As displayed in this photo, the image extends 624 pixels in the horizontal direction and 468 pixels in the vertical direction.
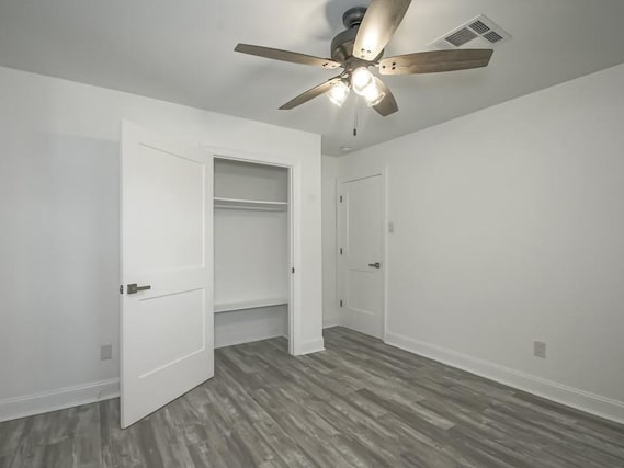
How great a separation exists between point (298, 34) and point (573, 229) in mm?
2459

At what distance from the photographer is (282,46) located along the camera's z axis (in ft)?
6.69

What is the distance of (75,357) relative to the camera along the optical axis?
8.20 ft

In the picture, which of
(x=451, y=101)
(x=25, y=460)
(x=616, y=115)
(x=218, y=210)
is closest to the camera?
(x=25, y=460)

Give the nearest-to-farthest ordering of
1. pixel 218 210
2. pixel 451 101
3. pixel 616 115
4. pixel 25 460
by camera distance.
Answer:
pixel 25 460, pixel 616 115, pixel 451 101, pixel 218 210

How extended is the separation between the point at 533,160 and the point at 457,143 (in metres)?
0.75

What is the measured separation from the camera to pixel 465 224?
3.19m

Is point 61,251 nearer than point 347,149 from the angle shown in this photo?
Yes

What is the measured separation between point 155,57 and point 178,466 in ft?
8.43

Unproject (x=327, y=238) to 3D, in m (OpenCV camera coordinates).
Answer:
(0.23, 0.06, 4.69)

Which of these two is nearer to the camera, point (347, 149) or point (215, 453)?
point (215, 453)

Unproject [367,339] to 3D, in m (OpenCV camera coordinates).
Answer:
(0.72, 1.35, 4.10)

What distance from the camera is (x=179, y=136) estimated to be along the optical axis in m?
2.96

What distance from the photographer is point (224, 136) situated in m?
3.18

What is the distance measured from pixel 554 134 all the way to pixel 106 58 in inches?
134

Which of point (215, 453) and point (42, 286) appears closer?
point (215, 453)

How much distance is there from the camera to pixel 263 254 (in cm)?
413

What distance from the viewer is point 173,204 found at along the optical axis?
262cm

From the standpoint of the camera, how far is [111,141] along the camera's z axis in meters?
2.65

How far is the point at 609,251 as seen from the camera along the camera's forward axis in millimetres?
2301

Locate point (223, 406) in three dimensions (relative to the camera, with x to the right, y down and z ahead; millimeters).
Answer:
(-692, 1341, 2492)

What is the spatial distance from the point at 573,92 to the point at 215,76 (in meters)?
2.75

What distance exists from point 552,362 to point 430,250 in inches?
55.8
